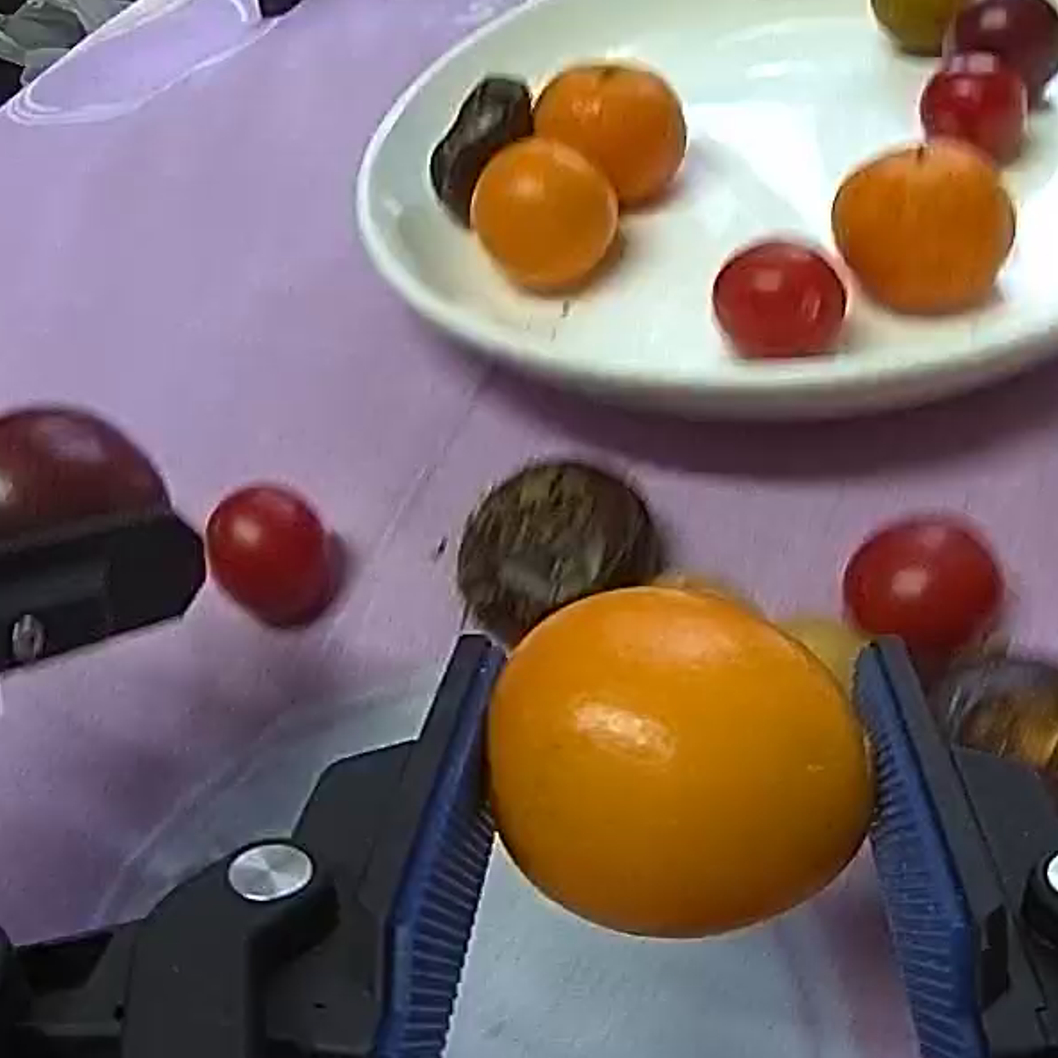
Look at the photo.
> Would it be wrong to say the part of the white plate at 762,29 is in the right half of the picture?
No
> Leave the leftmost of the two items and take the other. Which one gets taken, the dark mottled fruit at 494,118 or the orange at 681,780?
The orange
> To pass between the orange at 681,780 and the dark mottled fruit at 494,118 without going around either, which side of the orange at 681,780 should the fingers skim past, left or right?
Left
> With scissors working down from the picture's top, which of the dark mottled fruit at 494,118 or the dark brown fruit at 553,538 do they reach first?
The dark mottled fruit
